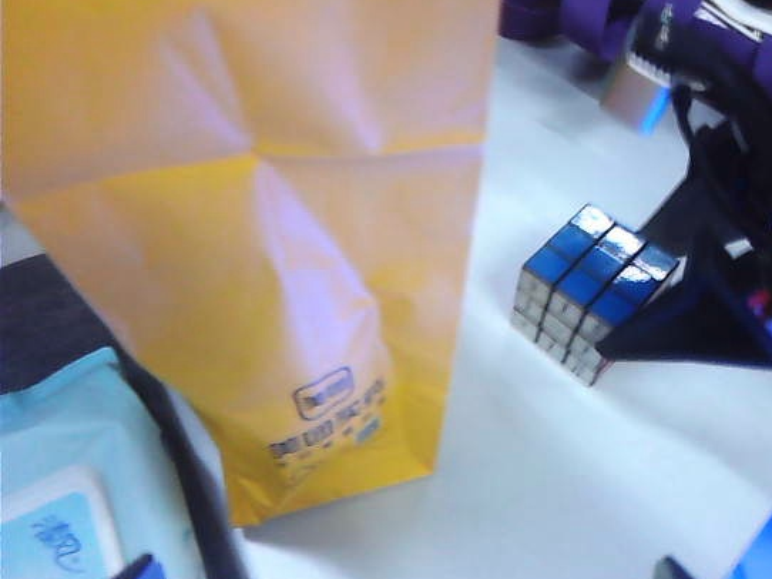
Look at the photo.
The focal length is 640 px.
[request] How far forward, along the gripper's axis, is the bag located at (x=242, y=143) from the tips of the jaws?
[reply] 5.8 centimetres.
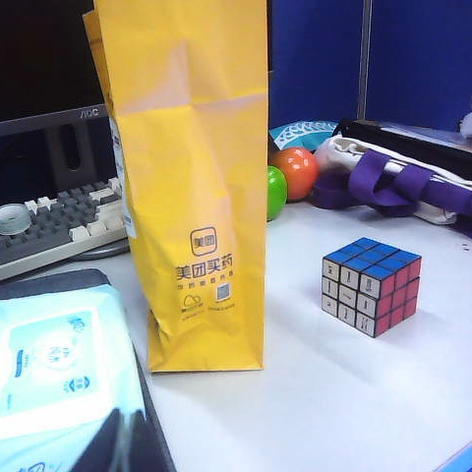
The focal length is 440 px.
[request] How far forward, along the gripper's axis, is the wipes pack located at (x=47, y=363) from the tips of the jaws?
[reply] 14.7 centimetres.
